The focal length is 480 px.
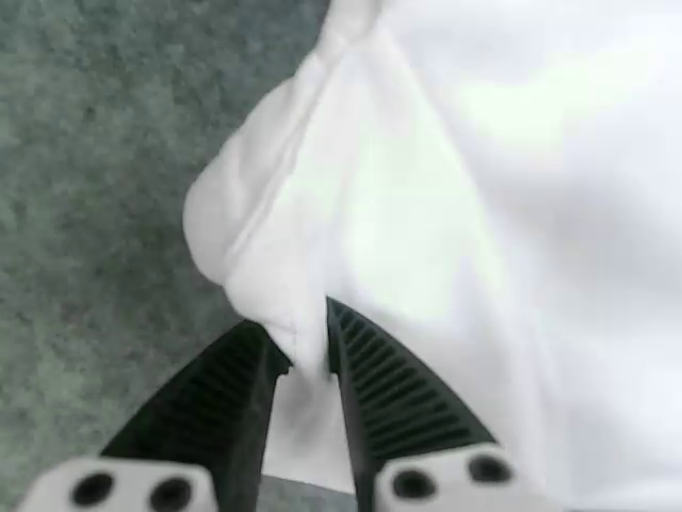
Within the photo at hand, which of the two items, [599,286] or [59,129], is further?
[599,286]

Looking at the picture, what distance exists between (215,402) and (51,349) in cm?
6.9

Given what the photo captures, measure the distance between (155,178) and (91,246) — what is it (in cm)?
2.6

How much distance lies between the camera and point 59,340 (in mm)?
133

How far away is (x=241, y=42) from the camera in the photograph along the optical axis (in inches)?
3.95

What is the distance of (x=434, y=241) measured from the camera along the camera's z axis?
13.2 cm

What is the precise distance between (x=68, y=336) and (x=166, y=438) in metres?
0.065

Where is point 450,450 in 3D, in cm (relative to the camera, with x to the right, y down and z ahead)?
(2.0, 3.5, 8.5)

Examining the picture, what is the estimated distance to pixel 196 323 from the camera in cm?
13.2

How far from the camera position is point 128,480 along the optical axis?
0.073m

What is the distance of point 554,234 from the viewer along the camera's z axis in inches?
5.35

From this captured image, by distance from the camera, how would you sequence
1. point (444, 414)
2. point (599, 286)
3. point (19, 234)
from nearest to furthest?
point (444, 414), point (19, 234), point (599, 286)

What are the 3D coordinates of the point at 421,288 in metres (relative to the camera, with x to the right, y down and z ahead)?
(0.024, 0.011, 0.135)

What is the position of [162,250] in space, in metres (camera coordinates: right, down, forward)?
(-0.043, 0.000, 0.122)

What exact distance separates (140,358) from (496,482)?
3.96 inches

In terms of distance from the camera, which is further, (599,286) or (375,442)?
(599,286)

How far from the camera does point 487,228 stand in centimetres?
13.3

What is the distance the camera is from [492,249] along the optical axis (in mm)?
135

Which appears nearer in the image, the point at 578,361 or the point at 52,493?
the point at 52,493

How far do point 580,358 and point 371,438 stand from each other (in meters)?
0.091

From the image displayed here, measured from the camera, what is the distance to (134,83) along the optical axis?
104 millimetres

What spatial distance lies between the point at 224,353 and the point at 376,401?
0.035 meters

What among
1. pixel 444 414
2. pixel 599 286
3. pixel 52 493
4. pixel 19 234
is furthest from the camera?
pixel 599 286
